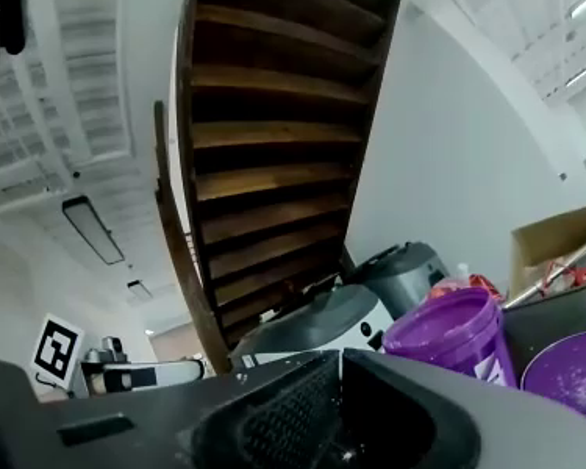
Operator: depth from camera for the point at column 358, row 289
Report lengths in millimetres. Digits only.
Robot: 863
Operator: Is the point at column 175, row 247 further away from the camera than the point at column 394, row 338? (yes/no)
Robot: yes
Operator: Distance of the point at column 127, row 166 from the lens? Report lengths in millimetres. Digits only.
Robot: 1805
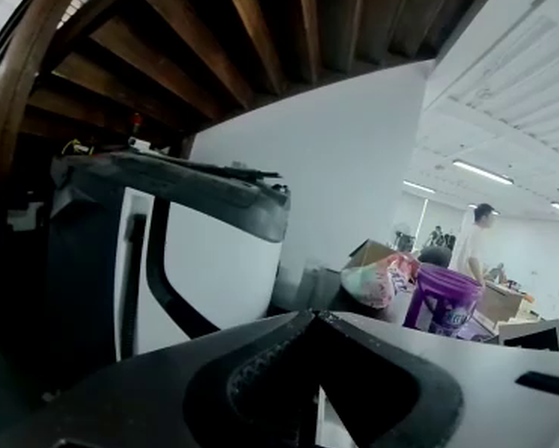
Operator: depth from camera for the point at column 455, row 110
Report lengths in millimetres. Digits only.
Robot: 1868
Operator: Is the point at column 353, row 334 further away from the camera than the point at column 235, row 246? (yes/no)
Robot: no
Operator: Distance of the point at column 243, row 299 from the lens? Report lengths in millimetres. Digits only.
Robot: 564
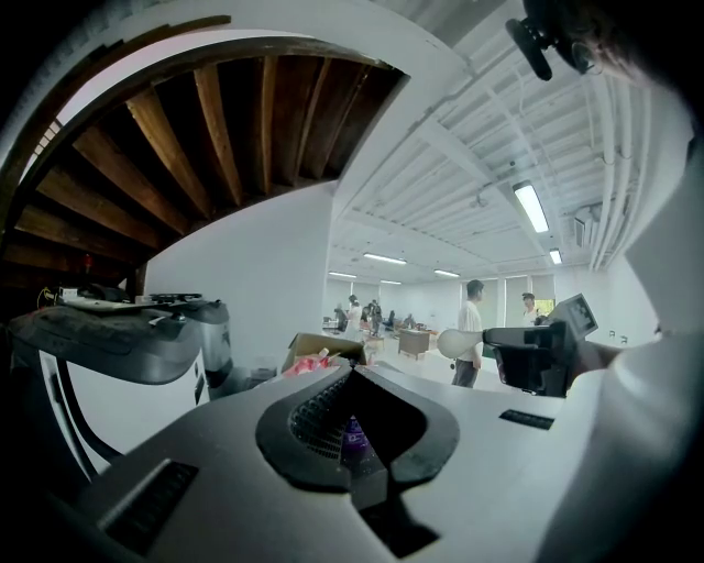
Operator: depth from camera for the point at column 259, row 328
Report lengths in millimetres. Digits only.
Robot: 1339
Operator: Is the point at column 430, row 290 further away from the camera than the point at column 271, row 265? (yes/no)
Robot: yes
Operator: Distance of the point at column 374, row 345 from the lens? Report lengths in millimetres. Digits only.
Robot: 4728
